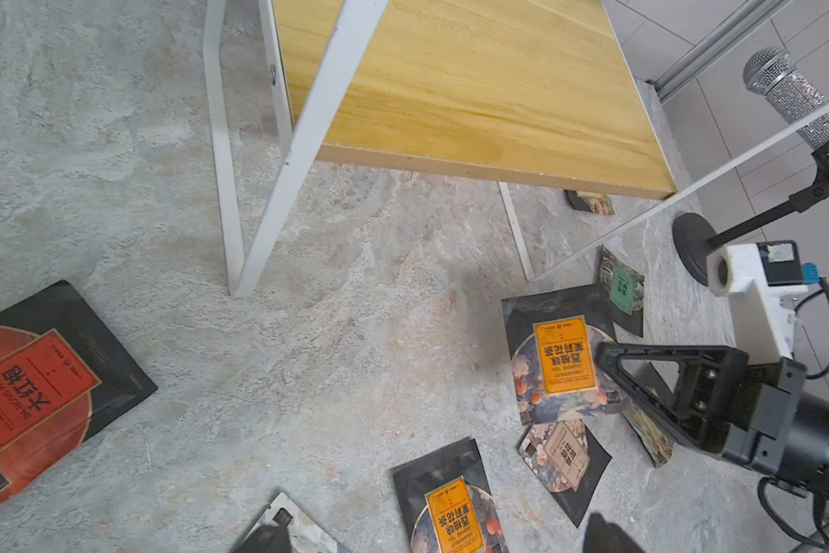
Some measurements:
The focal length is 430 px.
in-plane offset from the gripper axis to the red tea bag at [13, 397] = Left: 0.221 metres / down: 0.055 metres
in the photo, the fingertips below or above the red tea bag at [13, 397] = Below
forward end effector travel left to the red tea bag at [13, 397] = 0.112 metres
